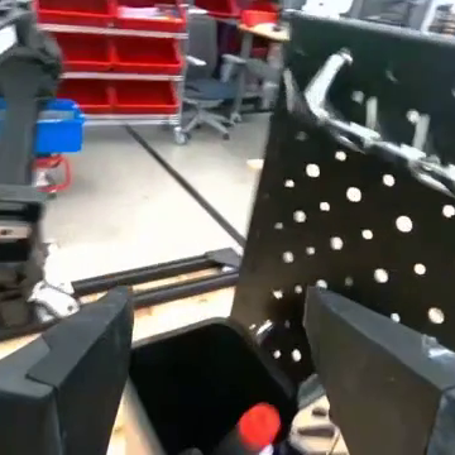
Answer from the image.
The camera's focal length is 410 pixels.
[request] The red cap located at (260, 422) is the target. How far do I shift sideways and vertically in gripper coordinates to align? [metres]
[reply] Right: 0.019 m / down: 0.064 m
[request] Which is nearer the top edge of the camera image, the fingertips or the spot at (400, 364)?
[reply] The fingertips
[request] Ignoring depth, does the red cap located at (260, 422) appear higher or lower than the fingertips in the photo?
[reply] Lower
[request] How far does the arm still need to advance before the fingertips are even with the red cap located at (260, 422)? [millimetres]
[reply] 20 mm
